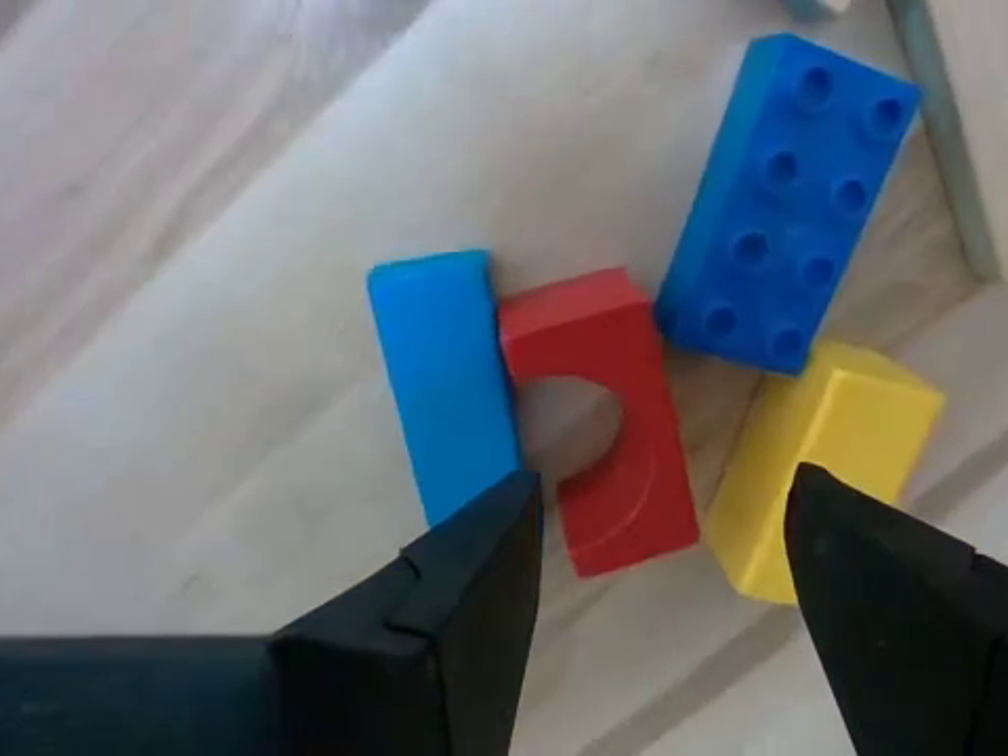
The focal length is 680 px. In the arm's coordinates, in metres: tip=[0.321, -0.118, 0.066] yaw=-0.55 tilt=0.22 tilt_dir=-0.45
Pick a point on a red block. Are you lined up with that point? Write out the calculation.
Red block: at (576, 324)
Going straight down, the gripper lands at: (585, 385)
Error right in the image ≈ -0.007 m
Error up in the image ≈ 0.023 m
Image right, in the arm's axes = (cos(yaw), sin(yaw)) = (cos(-0.55), sin(-0.55)) = (0.853, -0.523)
Image up, in the arm's axes = (-sin(yaw), cos(yaw)) = (0.523, 0.853)
Move = error right · image right + error up · image up = -0.007 · (0.853, -0.523) + 0.023 · (0.523, 0.853) = (0.006, 0.023) m
Goal = tip + move = (0.321, -0.118) + (0.006, 0.023) = (0.327, -0.095) m
Distance to move = √(0.006² + 0.023²) = 0.024 m
Lined up (within 0.02 m)? 0.024 ≥ 0.02, so no
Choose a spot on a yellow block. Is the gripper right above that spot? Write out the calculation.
Yellow block: at (841, 418)
Going straight down, the gripper lands at: (585, 385)
Error right in the image ≈ 0.050 m
Error up in the image ≈ -0.001 m
Image right, in the arm's axes = (cos(yaw), sin(yaw)) = (cos(-0.55), sin(-0.55)) = (0.853, -0.523)
Image up, in the arm's axes = (-sin(yaw), cos(yaw)) = (0.523, 0.853)
Move = error right · image right + error up · image up = 0.050 · (0.853, -0.523) + (-0.001) · (0.523, 0.853) = (0.042, -0.027) m
Goal = tip + move = (0.321, -0.118) + (0.042, -0.027) = (0.363, -0.145) m
Distance to move = √(0.042² + (-0.027)²) = 0.050 m
Lined up (within 0.02 m)? 0.050 ≥ 0.02, so no
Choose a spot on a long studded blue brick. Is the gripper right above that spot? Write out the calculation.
Long studded blue brick: at (817, 116)
Going straight down, the gripper lands at: (585, 385)
Error right in the image ≈ 0.041 m
Error up in the image ≈ 0.060 m
Image right, in the arm's axes = (cos(yaw), sin(yaw)) = (cos(-0.55), sin(-0.55)) = (0.853, -0.523)
Image up, in the arm's axes = (-sin(yaw), cos(yaw)) = (0.523, 0.853)
Move = error right · image right + error up · image up = 0.041 · (0.853, -0.523) + 0.060 · (0.523, 0.853) = (0.066, 0.030) m
Goal = tip + move = (0.321, -0.118) + (0.066, 0.030) = (0.387, -0.088) m
Distance to move = √(0.066² + 0.030²) = 0.072 m
Lined up (within 0.02 m)? 0.072 ≥ 0.02, so no
